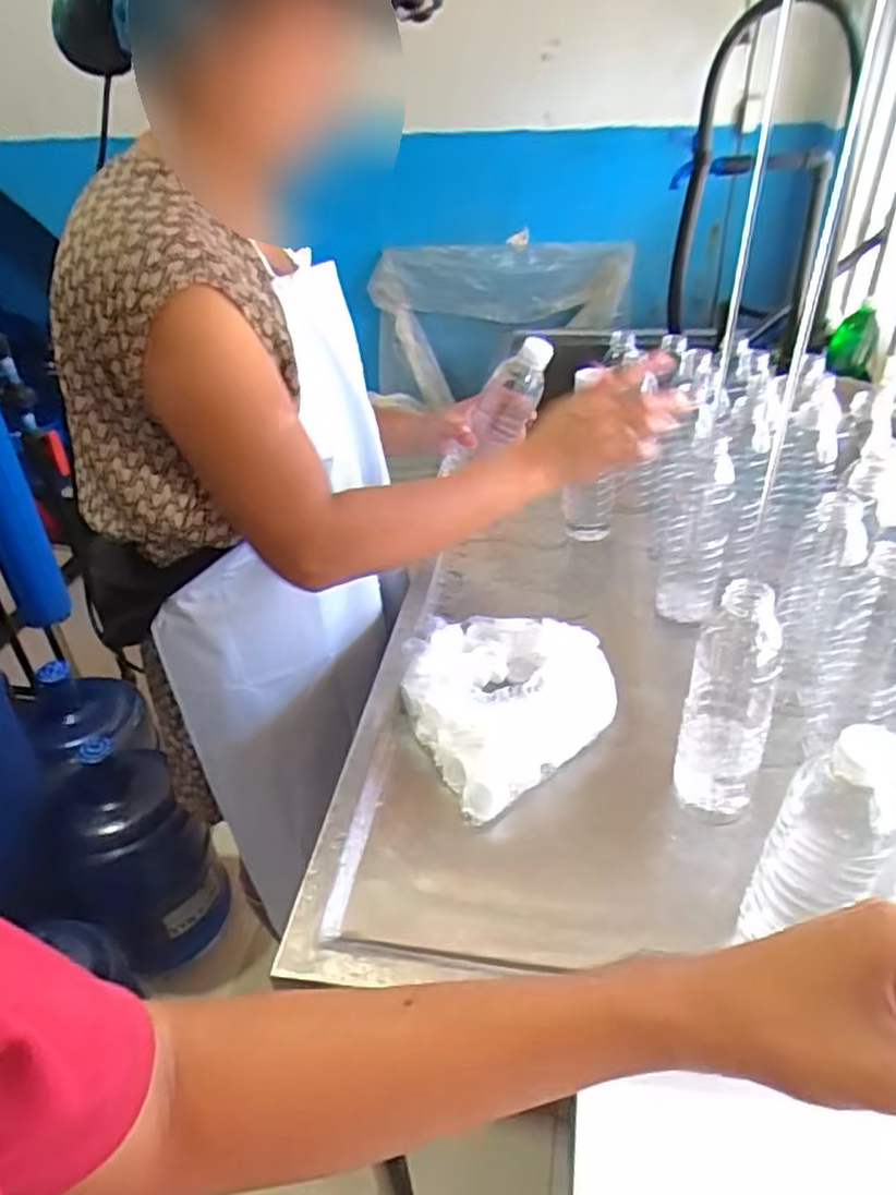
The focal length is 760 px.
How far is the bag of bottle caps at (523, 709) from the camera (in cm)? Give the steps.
Edges: (402, 702), (617, 702)
Actual size ≈ 20.4 cm
Size in the image = 617 − 402 = 215 px
Distance from the camera = focal length × actual size / size in the image = 760 × 20.4 / 215 = 72.1 cm
